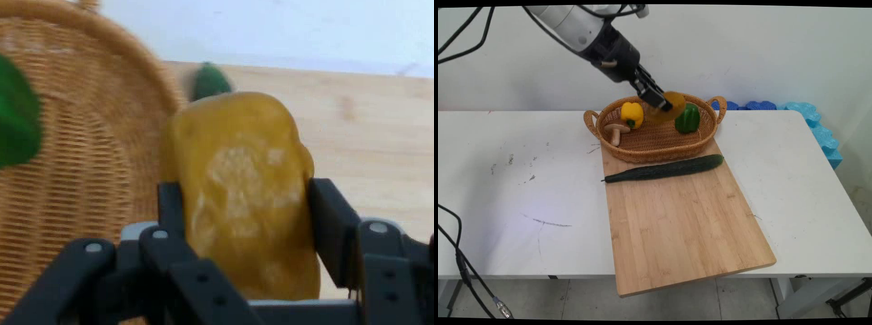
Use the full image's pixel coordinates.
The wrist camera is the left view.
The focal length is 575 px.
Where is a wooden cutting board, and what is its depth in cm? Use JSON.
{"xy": [380, 127], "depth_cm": 47.6}
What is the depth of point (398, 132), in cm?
47.5
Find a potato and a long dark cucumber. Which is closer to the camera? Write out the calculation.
Potato: at (241, 189), depth ≈ 17.7 cm
Long dark cucumber: at (210, 80), depth ≈ 44.4 cm
Depths: 17.7 < 44.4
Closer to the camera: potato
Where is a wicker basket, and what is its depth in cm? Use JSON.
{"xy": [84, 204], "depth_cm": 43.5}
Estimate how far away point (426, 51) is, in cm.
51.3
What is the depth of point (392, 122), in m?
0.478
